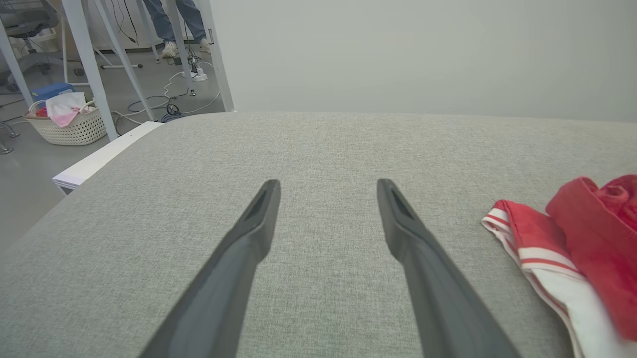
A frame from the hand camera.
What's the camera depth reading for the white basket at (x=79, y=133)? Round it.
1.05 meters
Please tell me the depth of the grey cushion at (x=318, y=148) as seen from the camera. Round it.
0.31 meters
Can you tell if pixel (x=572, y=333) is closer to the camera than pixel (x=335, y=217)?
Yes
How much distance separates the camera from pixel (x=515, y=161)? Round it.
0.28 meters
